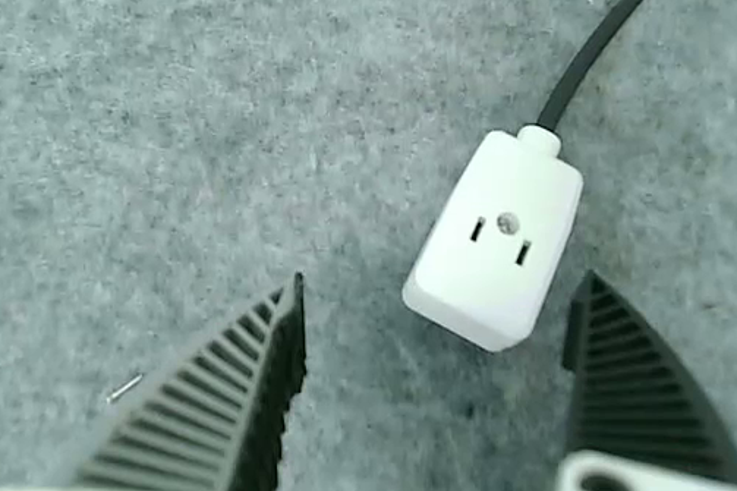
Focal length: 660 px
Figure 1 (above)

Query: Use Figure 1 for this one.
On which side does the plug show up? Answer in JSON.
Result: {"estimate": "right"}
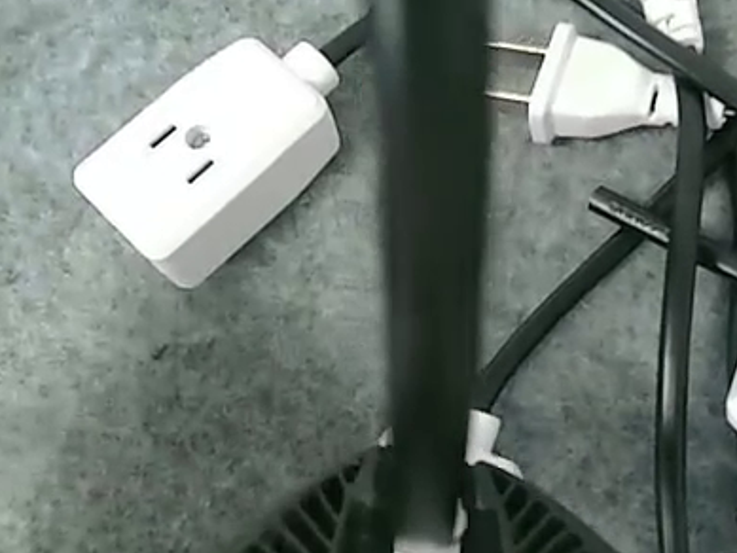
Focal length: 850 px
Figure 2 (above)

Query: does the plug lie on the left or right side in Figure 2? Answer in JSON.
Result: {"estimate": "left"}
